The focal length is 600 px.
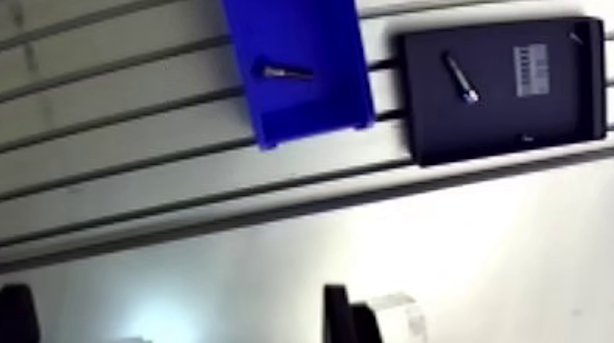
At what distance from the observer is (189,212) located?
23.23 inches

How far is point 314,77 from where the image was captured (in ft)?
1.795

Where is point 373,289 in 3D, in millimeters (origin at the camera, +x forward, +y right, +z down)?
(620, 70, 123)

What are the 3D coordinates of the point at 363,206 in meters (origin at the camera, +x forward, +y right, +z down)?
(0.587, 0.056, 0.034)

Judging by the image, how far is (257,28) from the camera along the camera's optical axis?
1.758 ft

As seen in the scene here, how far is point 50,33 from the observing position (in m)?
0.529

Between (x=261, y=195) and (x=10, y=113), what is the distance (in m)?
0.267

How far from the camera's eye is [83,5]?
517mm

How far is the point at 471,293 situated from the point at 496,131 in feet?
0.594

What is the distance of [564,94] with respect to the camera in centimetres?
57.3

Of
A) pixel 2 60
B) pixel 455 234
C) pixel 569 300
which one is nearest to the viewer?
pixel 2 60

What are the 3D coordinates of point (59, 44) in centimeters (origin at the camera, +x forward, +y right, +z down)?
(52.6, -23.2, -12.5)

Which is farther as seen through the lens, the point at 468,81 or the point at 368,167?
the point at 368,167

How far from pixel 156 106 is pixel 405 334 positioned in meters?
0.358

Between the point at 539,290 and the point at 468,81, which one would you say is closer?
the point at 468,81

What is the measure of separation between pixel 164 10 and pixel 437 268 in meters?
0.378

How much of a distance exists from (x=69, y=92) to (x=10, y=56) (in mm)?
73

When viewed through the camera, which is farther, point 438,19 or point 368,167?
point 368,167

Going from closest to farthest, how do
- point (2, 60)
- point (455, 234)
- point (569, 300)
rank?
point (2, 60)
point (455, 234)
point (569, 300)

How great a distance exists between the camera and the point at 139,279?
59.4 centimetres

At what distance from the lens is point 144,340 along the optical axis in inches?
24.27

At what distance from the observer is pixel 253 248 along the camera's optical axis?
1.944 feet

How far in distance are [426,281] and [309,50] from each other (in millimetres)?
269
